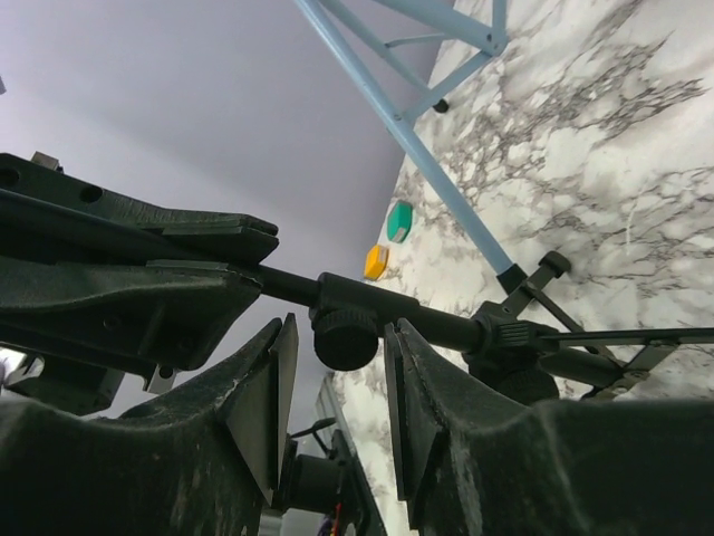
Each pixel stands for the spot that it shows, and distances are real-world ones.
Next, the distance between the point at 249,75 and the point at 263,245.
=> 68.5 cm
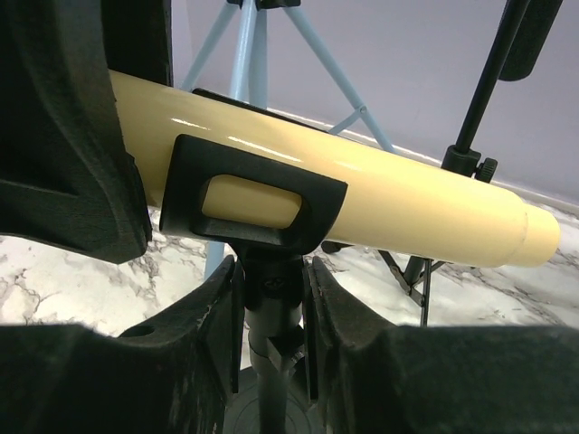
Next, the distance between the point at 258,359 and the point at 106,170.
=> 10.8 cm
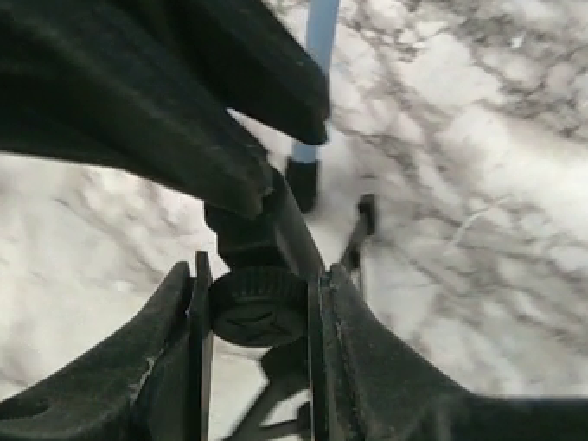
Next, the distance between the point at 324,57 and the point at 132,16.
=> 21.4 cm
